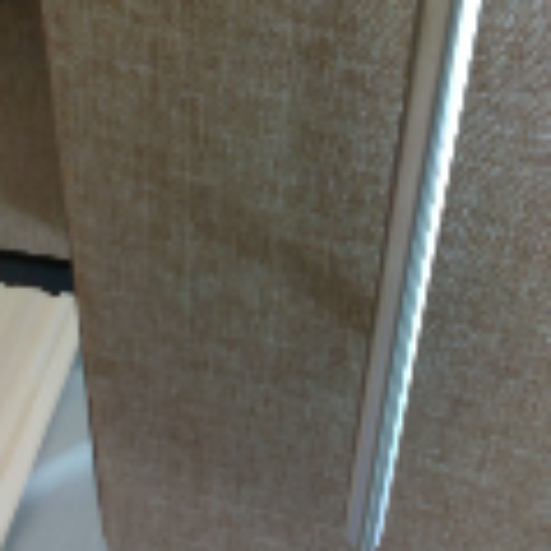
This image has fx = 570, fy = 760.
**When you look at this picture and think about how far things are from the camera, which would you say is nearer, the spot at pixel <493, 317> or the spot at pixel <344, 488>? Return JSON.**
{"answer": "spot at pixel <493, 317>"}

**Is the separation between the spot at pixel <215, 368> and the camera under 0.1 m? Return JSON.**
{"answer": false}

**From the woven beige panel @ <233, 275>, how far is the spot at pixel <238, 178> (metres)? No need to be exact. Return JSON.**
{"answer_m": 0.03}

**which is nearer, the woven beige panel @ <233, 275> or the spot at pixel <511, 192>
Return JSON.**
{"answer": "spot at pixel <511, 192>"}

